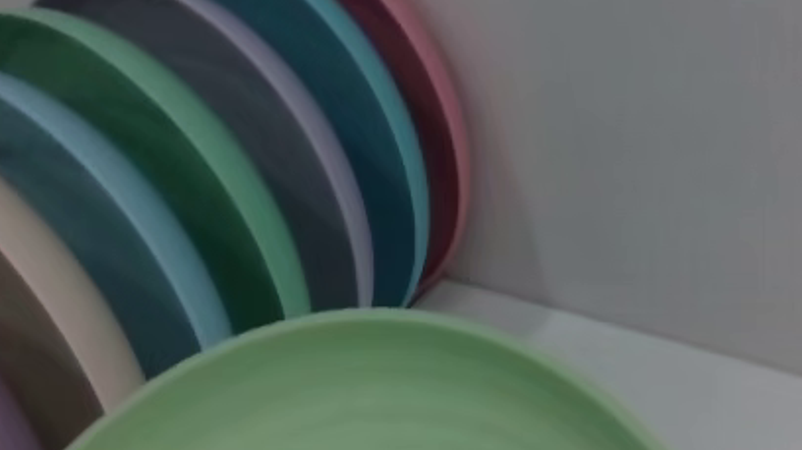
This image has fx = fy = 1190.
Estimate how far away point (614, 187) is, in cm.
46.9
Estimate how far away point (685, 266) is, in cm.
47.1
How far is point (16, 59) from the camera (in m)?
0.408
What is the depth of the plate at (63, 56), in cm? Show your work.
True size ~ 14.0 cm
Opposite edges: (3, 13), (308, 300)
Size in the image = sqrt((308 - 3)**2 + (300 - 13)**2) = 419 px
Depth = focal length * true size / size in the image = 1190 * 14.0 / 419 = 39.8 cm
